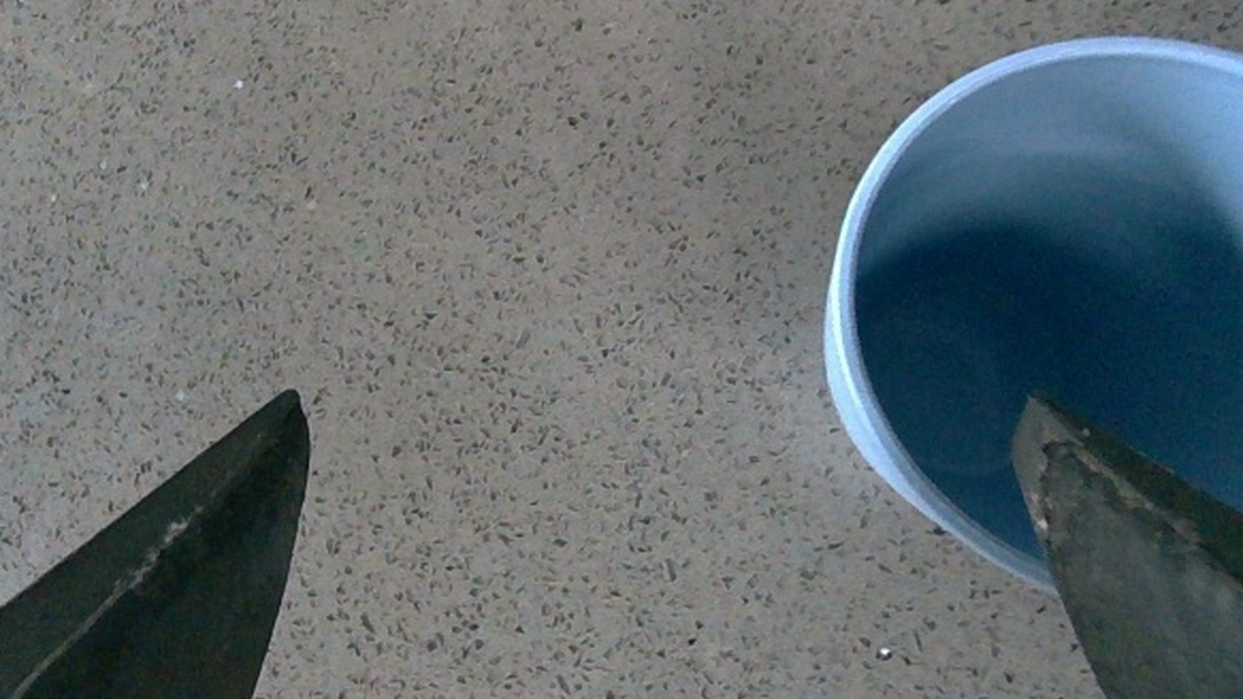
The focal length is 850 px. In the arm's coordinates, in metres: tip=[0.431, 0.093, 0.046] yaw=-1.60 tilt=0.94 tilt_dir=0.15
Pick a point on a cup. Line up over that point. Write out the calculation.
Cup: pixel (1043, 158)
Spot straight below the gripper: (708, 517)
Gap right in the picture ≈ 0.064 m
Gap up in the picture ≈ 0.053 m
Picture right, in the arm's axes = (cos(yaw), sin(yaw)) = (cos(-1.60), sin(-1.60)) = (-0.029, -1.000)
Picture up, in the arm's axes = (-sin(yaw), cos(yaw)) = (1.000, -0.029)
Move = gap right * picture right + gap up * picture up = 0.064 * (-0.029, -1.000) + 0.053 * (1.000, -0.029) = (0.051, -0.066) m
Goal = tip + move = (0.431, 0.093) + (0.051, -0.066) = (0.482, 0.027) m
Length of the move = sqrt(0.051^2 + (-0.066)^2) = 0.083 m
Lined up already (within 0.02 m)? 0.083 >= 0.02, so no
